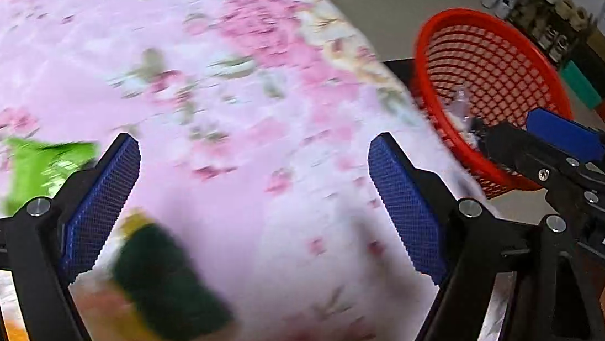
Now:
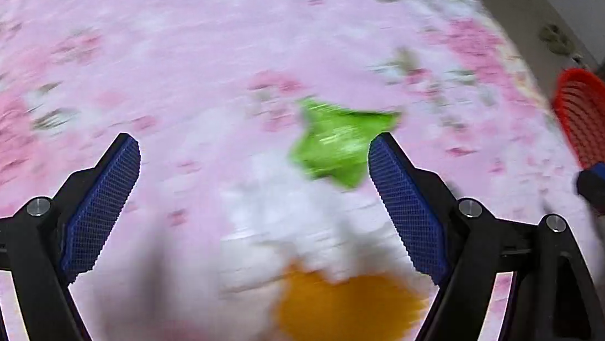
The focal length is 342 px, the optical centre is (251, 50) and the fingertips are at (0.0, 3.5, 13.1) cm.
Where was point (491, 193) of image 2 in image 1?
[265, 223]
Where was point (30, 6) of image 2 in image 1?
out of view
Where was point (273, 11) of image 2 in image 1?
[24, 41]
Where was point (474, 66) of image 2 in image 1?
[252, 49]
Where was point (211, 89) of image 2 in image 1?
out of view
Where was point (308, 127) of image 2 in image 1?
[18, 166]
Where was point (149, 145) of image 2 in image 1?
out of view
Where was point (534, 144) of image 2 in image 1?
[352, 137]
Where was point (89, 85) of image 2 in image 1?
out of view
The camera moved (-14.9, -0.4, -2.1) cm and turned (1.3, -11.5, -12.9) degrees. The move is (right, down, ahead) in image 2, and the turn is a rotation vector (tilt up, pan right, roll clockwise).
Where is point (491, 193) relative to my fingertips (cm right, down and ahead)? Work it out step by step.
Same point in image 1: (265, 223)
Lens distortion: too large to triangulate
Depth ~ 17.8 cm
Right of the camera ~ 16.7 cm
Down from the camera ~ 9.9 cm
Offset = (right, down, depth) - fingertips = (16.7, 9.9, 17.8) - (0.0, 3.5, 13.1) = (16.7, 6.4, 4.7) cm
Between the fingers? no
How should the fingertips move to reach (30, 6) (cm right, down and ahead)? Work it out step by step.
Same point in image 1: out of view, so can't triangulate
Depth ~ 27.1 cm
Right of the camera ~ -20.8 cm
Down from the camera ~ -4.1 cm
Offset = (right, down, depth) - fingertips = (-20.8, -4.1, 27.1) - (0.0, 3.5, 13.1) = (-20.8, -7.6, 14.0) cm
Between the fingers? no
